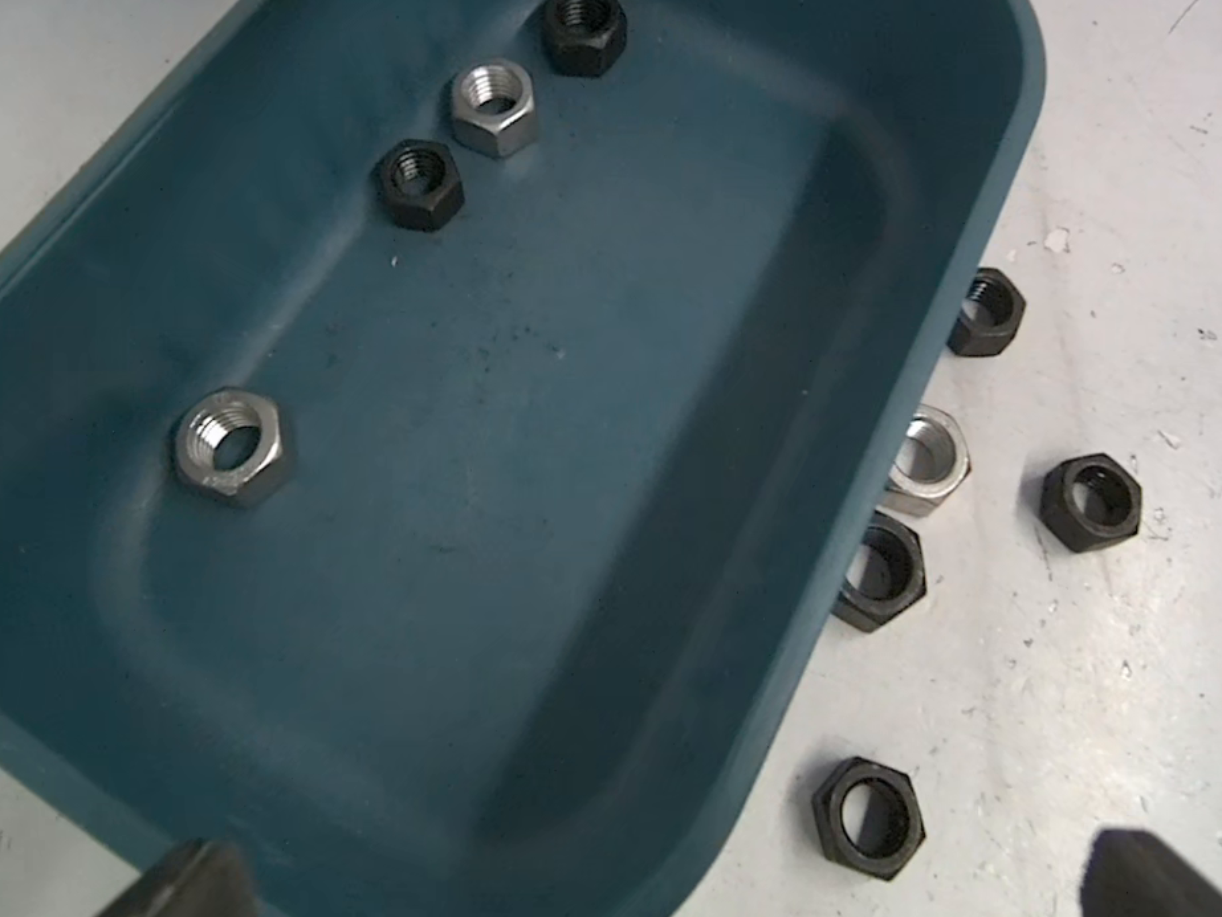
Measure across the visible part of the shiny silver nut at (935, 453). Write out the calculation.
True size ≈ 2.5 cm
Edges: (909, 515), (951, 417)
Size in pixels = sqrt((951 - 909)^2 + (515 - 417)^2) = 107 px
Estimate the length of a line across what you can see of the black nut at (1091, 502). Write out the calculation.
True size ≈ 2.6 cm
Edges: (1039, 515), (1140, 490)
Size in pixels = sqrt((1140 - 1039)^2 + (515 - 490)^2) = 104 px
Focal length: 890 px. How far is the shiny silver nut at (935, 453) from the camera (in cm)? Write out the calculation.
Depth = focal length * true size / size in pixels = 890 * 2.5 / 107 = 20.8 cm
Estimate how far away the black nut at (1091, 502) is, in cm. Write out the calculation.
Depth = focal length * true size / size in pixels = 890 * 2.6 / 104 = 22.2 cm
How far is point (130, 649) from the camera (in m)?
0.196
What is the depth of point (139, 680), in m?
0.192
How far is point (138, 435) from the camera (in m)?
0.204
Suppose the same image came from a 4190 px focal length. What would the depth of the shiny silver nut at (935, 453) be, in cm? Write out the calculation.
Depth = focal length * true size / size in pixels = 4190 * 2.5 / 107 = 97.9 cm
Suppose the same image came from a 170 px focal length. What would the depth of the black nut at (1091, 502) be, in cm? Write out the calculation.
Depth = focal length * true size / size in pixels = 170 * 2.6 / 104 = 4.2 cm
